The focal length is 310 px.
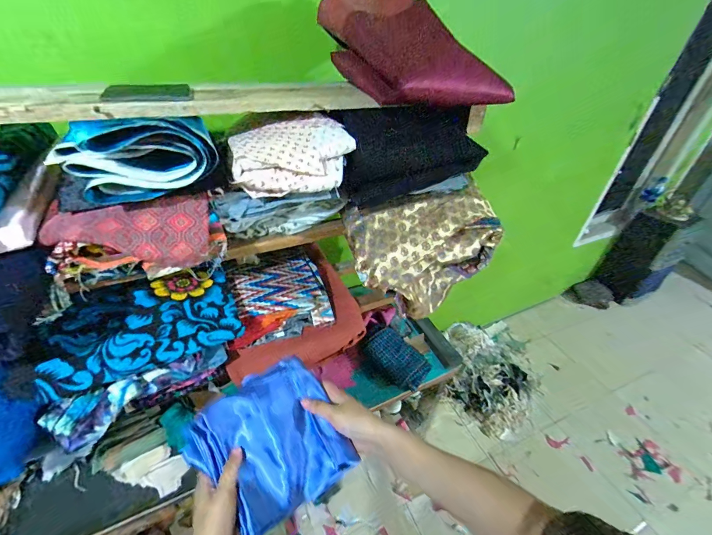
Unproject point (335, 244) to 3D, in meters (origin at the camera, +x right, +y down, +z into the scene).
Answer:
(-0.059, -0.064, 0.893)

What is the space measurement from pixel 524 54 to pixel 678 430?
1.725 meters

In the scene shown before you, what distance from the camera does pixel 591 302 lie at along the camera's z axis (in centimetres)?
209.6

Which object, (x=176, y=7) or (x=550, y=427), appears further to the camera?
(x=550, y=427)

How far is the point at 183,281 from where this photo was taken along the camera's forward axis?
1.817 feet

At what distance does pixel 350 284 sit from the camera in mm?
893

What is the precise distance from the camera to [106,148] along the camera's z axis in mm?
336

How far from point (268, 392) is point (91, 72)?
857 mm

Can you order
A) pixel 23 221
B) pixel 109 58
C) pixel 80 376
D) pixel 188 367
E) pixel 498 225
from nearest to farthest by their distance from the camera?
pixel 23 221 → pixel 80 376 → pixel 188 367 → pixel 498 225 → pixel 109 58

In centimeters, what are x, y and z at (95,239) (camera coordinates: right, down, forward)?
(-31.1, -3.3, 37.3)

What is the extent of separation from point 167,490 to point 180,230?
57.8 cm

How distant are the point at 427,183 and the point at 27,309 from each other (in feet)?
2.063

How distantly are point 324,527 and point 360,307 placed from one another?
0.857 meters

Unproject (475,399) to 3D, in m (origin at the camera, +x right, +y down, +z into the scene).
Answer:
(0.552, 0.606, 1.440)

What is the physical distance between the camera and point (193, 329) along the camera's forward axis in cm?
49.9

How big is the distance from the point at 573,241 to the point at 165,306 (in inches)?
87.97

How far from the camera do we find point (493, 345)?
5.546 feet

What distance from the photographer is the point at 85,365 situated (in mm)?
435

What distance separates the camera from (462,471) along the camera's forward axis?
383 mm

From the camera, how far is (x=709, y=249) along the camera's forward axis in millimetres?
1569

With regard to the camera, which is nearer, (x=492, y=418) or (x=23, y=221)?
(x=23, y=221)

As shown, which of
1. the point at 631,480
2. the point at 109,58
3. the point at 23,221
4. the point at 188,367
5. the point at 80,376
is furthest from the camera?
the point at 631,480

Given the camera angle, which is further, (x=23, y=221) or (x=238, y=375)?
(x=238, y=375)
